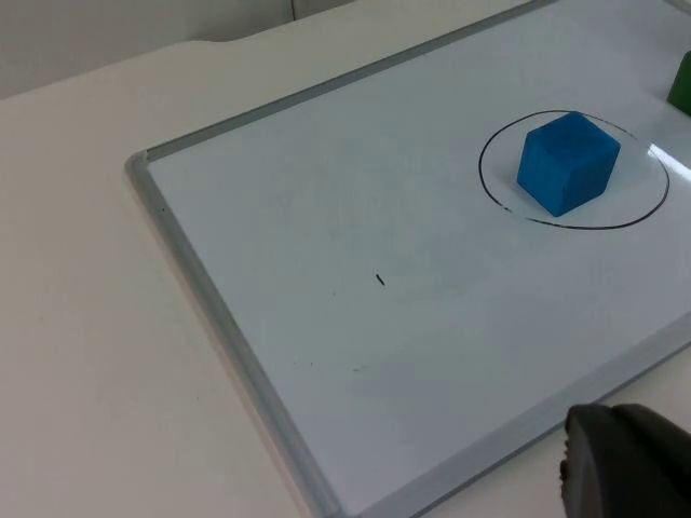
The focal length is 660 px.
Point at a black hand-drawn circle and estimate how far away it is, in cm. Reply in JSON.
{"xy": [545, 112], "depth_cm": 59.8}
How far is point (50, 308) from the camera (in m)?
0.49
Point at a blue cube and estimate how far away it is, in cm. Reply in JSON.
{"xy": [569, 155], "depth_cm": 48.2}
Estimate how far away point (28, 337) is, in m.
0.47
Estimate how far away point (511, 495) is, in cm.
38.0
